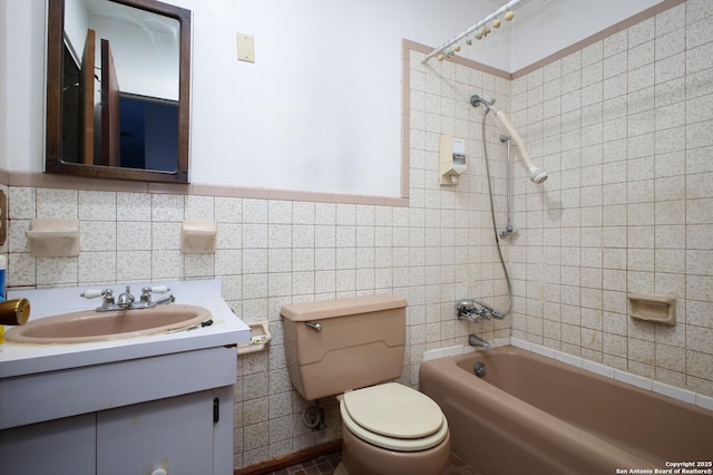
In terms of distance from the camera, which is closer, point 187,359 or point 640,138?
point 187,359

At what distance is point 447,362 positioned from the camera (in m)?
1.71

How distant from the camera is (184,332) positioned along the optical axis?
825 mm

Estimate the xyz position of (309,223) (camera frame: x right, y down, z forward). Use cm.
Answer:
(-22, -6, 148)

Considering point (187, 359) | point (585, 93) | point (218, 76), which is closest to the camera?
point (187, 359)

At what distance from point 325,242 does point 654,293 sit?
1.51m

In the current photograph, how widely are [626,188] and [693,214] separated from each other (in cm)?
27

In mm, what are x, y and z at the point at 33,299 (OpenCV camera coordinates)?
(-1054, 202, 1041)

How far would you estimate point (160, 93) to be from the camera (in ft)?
4.01

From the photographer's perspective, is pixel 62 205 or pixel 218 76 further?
pixel 218 76

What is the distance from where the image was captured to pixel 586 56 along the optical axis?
5.60 ft

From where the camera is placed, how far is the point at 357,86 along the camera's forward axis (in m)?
1.59

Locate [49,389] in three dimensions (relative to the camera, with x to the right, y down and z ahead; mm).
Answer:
(-648, 321, 673)

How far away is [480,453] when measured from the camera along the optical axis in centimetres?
137

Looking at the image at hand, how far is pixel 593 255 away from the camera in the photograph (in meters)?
1.67

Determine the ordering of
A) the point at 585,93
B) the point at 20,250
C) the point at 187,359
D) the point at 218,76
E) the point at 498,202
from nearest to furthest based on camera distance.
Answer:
the point at 187,359 → the point at 20,250 → the point at 218,76 → the point at 585,93 → the point at 498,202

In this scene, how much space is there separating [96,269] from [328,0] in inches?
59.8

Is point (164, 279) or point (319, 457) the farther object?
point (319, 457)

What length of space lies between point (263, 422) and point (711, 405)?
1832 millimetres

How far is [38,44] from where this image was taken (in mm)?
1058

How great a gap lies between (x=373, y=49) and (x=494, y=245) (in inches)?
53.2

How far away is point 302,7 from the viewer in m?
1.46

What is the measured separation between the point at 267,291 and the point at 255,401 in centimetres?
47
